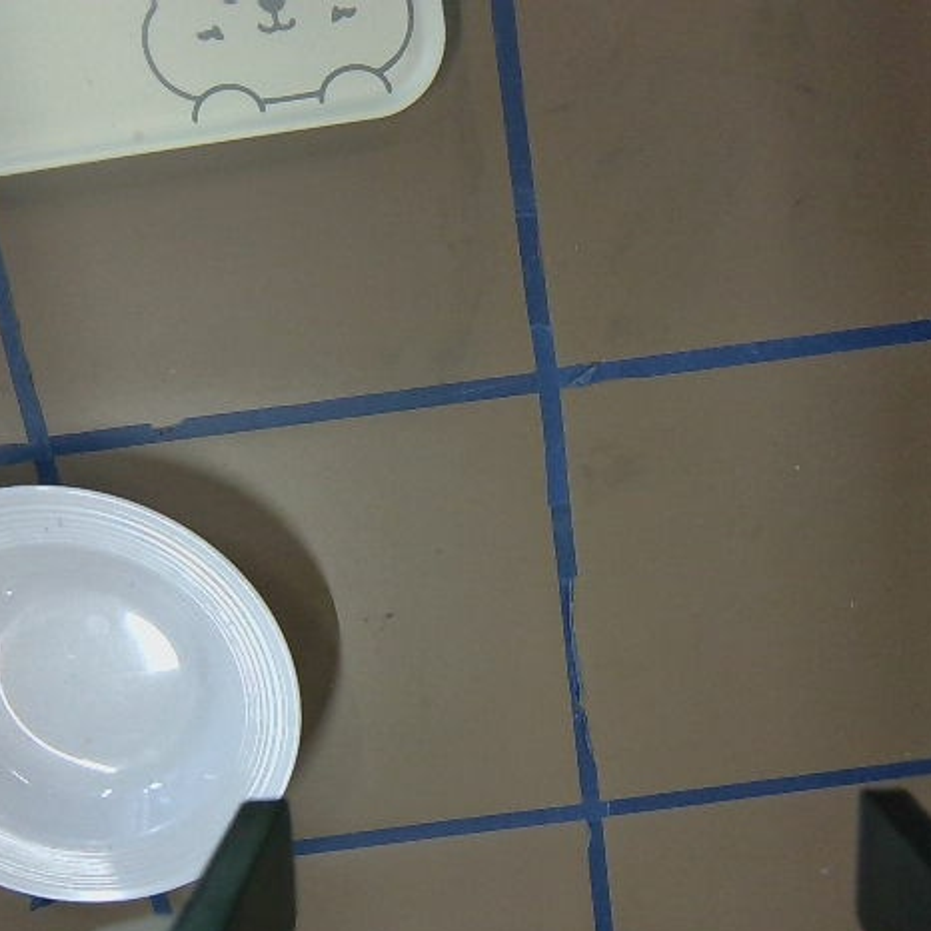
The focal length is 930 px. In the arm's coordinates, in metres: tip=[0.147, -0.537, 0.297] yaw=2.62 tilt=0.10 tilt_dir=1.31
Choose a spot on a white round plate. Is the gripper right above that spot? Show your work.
White round plate: pixel (80, 694)
Spot straight below the gripper: (508, 469)
Offset right in the picture ~ -0.221 m
Offset up in the picture ~ -0.111 m
Picture right, in the arm's axes = (cos(yaw), sin(yaw)) = (cos(2.62), sin(2.62)) = (-0.867, 0.498)
Picture up, in the arm's axes = (-sin(yaw), cos(yaw)) = (-0.498, -0.867)
Move = offset right * picture right + offset up * picture up = -0.221 * (-0.867, 0.498) + (-0.111) * (-0.498, -0.867) = (0.247, -0.014) m
Target = tip + move = (0.147, -0.537) + (0.247, -0.014) = (0.394, -0.551) m
Distance to move = sqrt(0.247**2 + (-0.014)**2) = 0.247 m
Lined up (within 0.02 m)? 0.247 >= 0.02, so no
